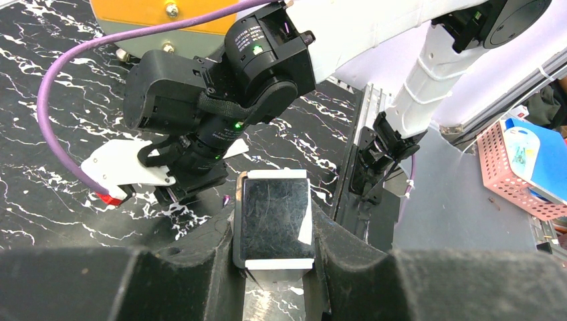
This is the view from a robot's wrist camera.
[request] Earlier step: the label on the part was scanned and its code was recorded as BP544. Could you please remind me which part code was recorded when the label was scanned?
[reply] The recorded part code was BP544.
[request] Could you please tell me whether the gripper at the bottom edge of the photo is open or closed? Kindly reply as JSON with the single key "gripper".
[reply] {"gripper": "closed"}
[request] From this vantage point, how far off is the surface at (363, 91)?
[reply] around 0.809 meters
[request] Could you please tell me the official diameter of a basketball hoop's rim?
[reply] A basketball hoop's rim is 18 inches, or about 46 centimetres, in diameter.
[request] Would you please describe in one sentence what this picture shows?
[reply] A white robot arm with black joints and a purple cable reaches over a dark marbled surface, with a yellow and grey object at the top and a pink basket off to the right.
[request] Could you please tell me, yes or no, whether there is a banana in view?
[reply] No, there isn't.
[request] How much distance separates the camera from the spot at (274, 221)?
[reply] around 0.084 meters
